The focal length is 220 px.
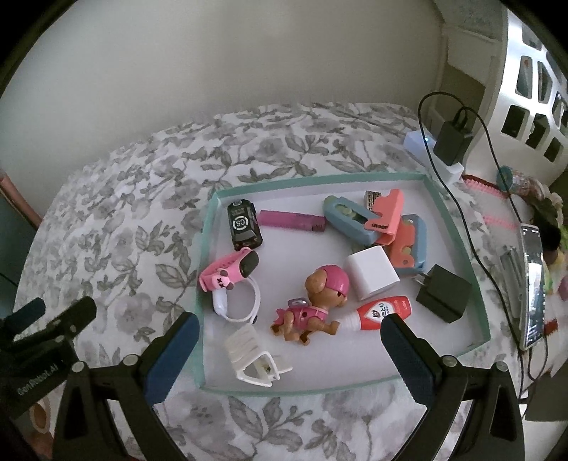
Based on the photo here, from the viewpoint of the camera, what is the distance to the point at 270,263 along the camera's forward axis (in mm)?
237

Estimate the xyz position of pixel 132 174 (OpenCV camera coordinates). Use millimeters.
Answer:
(-356, -172, 384)

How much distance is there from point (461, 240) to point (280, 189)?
0.233 m

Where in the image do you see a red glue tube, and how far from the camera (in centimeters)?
(383, 310), 17.9 centimeters

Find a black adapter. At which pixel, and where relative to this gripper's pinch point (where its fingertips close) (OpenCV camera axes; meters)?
[451,141], offset (0.241, -0.197, 0.097)

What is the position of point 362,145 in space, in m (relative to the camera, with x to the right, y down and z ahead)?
(0.129, -0.181, 0.330)

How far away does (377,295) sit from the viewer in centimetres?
20.5

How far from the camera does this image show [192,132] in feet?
1.397

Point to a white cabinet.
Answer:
(532, 89)

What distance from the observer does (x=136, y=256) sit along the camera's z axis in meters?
0.268

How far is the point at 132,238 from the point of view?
287 millimetres

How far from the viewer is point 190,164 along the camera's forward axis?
0.354 m

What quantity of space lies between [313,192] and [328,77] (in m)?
0.378

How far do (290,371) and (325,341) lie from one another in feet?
0.143

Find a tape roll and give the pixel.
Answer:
(39, 415)

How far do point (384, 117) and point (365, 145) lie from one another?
148mm

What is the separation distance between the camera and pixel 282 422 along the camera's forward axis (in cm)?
15.7

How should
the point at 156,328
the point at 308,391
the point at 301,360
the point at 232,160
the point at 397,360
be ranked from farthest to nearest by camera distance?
1. the point at 232,160
2. the point at 156,328
3. the point at 301,360
4. the point at 308,391
5. the point at 397,360

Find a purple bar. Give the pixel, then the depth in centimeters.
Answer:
(291, 220), 25.3 centimeters

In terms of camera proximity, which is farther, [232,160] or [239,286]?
[232,160]

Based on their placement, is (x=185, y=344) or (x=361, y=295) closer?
(x=185, y=344)

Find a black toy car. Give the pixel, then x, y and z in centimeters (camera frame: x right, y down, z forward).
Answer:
[244,225], at (-4.7, -2.6, 23.1)

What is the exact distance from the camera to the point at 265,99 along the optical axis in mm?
455
